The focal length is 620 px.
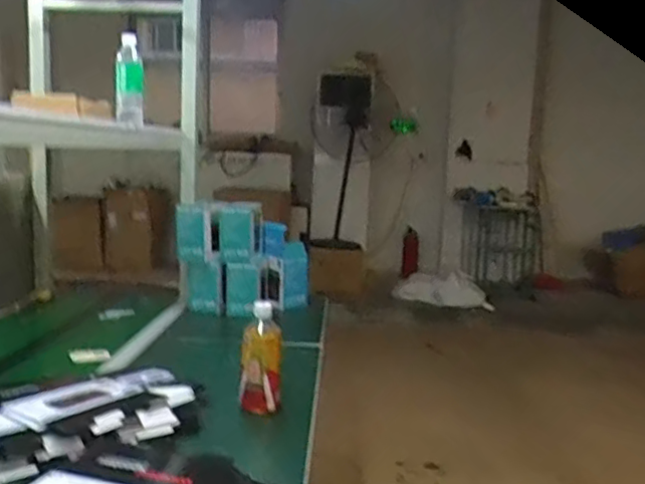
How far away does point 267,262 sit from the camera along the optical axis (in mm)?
1914

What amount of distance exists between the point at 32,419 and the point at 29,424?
12 millimetres

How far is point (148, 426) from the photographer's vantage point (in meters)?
0.986

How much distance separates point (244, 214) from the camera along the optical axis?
175.6cm

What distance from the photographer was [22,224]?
200.3 cm

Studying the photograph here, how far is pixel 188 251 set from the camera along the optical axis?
1.794m

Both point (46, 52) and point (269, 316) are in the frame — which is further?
point (46, 52)

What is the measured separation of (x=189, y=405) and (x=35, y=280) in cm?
125.9

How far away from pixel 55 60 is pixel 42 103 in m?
0.169

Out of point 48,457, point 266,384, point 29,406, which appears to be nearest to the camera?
point 48,457

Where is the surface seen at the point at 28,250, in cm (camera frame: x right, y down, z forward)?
(-95.9, 2.8, 203.0)

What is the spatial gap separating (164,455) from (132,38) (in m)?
1.133

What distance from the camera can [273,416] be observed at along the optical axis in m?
1.113

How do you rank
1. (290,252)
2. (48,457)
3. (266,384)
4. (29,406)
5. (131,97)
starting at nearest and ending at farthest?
(48,457) < (29,406) < (266,384) < (131,97) < (290,252)

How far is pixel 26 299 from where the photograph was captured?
1941mm

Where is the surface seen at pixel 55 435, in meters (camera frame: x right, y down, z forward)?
(-0.391, 0.284, 0.913)

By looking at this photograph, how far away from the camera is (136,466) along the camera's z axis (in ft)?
2.600

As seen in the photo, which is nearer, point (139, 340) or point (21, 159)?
point (139, 340)

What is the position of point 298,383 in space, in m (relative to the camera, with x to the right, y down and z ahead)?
(-0.044, 0.261, 1.150)

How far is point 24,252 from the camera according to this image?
6.643ft

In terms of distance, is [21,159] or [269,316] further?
[21,159]

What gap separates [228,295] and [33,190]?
2.455ft

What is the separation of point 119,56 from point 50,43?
475 mm
